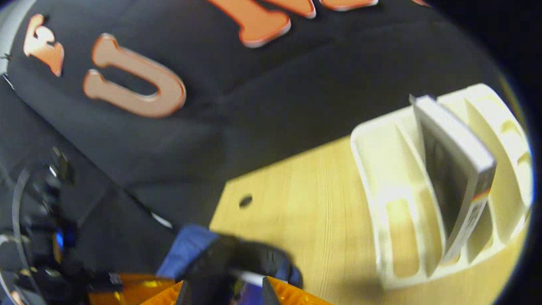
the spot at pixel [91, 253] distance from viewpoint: 53.2 cm
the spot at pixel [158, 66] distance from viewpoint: 42.3 cm
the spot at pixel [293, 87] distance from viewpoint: 51.4 cm
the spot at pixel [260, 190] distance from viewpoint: 72.0 cm
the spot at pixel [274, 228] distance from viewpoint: 54.5 cm
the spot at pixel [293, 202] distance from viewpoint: 58.5 cm
